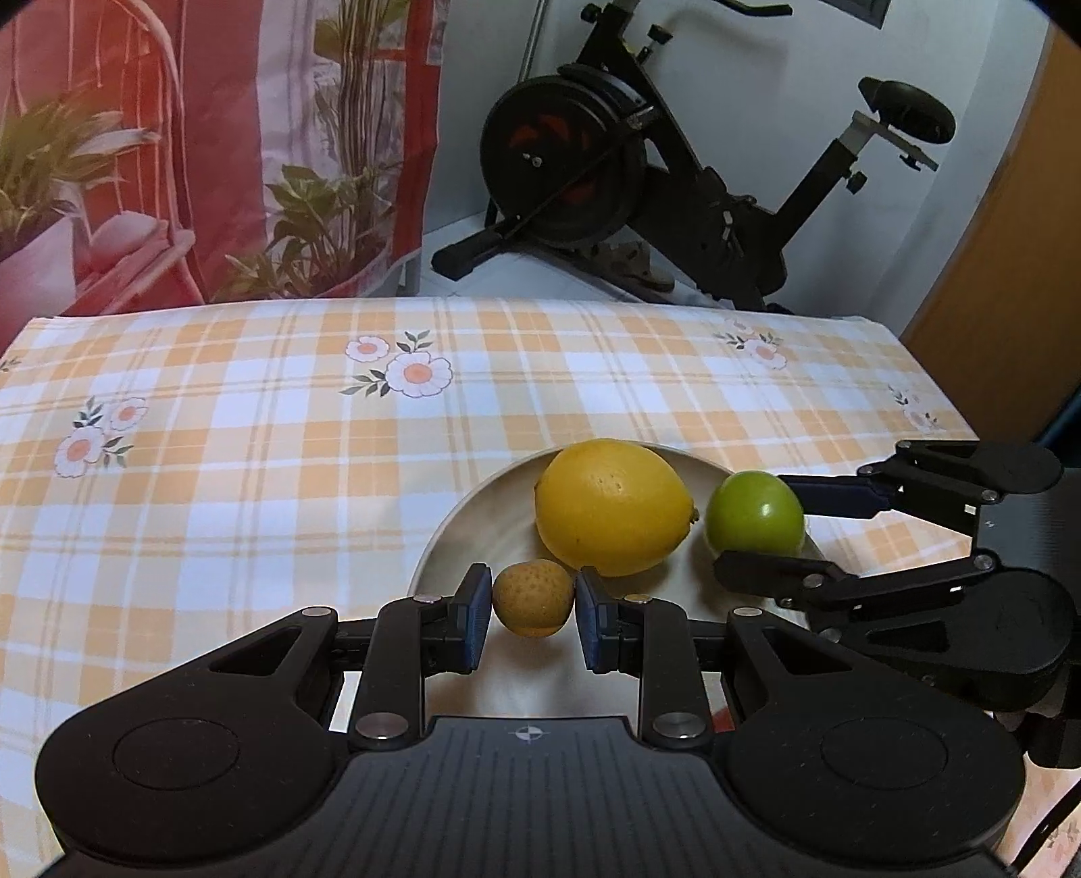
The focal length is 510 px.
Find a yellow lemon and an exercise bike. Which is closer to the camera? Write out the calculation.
Yellow lemon: pixel (617, 510), depth ≈ 18.2 cm
Exercise bike: pixel (568, 175), depth ≈ 110.2 cm
Depths: 18.2 < 110.2
Answer: yellow lemon
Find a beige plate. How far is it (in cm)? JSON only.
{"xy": [523, 678], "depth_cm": 18.2}
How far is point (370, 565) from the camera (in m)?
0.205
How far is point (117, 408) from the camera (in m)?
0.226
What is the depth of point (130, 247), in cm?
35.7
